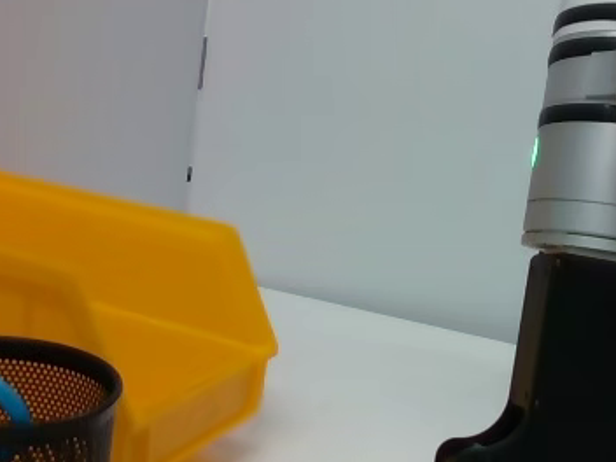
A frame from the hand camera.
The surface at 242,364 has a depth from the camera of 53.4 centimeters.
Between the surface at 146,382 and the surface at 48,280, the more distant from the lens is the surface at 146,382.
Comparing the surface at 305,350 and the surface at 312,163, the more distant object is the surface at 312,163.
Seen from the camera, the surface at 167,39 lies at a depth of 84.0 centimeters.
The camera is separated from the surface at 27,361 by 39.9 centimeters.
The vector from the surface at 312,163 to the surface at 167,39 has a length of 15.2 centimeters.
